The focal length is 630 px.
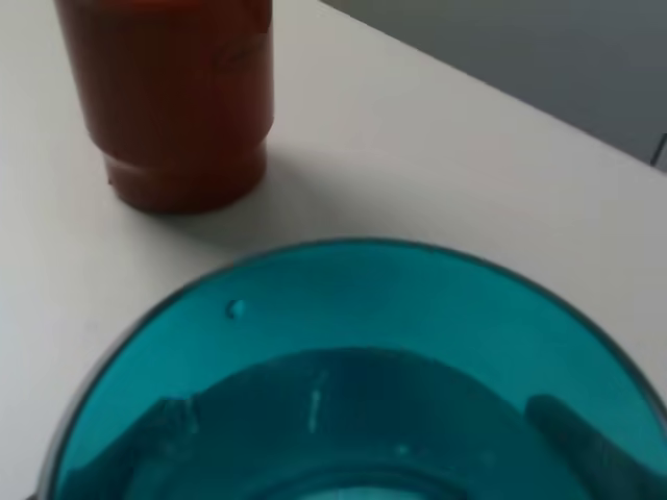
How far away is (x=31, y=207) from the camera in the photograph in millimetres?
264

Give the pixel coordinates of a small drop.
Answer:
(238, 308)

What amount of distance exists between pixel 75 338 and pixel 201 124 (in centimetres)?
8.7

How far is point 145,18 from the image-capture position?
0.201m

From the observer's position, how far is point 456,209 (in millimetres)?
279

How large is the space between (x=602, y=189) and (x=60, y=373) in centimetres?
23.8

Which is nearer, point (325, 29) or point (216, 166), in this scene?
point (216, 166)

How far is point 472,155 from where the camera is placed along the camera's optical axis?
1.008 feet

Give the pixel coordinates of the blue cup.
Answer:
[344,302]

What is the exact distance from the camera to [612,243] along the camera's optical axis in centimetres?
26.7

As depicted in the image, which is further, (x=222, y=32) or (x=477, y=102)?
(x=477, y=102)

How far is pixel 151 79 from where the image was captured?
0.215m

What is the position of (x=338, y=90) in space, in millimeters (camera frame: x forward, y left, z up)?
(343, -1, 87)

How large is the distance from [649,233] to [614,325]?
5.9 centimetres

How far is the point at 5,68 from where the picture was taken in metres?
0.340

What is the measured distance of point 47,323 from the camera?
0.222 m

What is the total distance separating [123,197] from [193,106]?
62 mm

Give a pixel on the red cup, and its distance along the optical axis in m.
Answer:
(172, 104), 0.223 m

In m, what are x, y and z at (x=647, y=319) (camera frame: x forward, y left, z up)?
(0.239, -0.116, -0.025)
